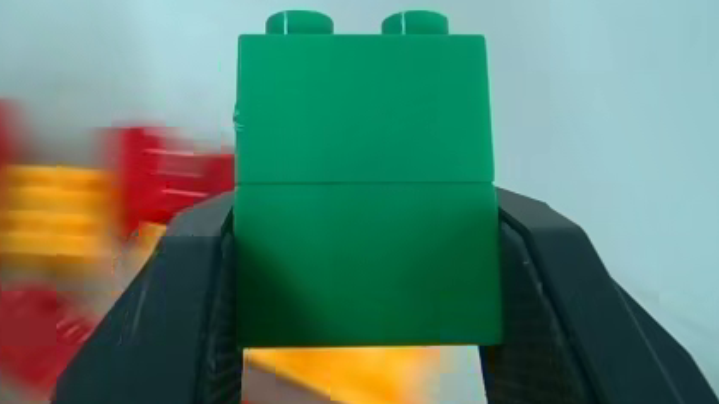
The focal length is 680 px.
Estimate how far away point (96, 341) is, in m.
0.06
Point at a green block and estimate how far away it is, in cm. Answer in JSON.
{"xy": [362, 194], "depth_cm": 8.3}
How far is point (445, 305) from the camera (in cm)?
8.0
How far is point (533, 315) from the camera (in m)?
0.07
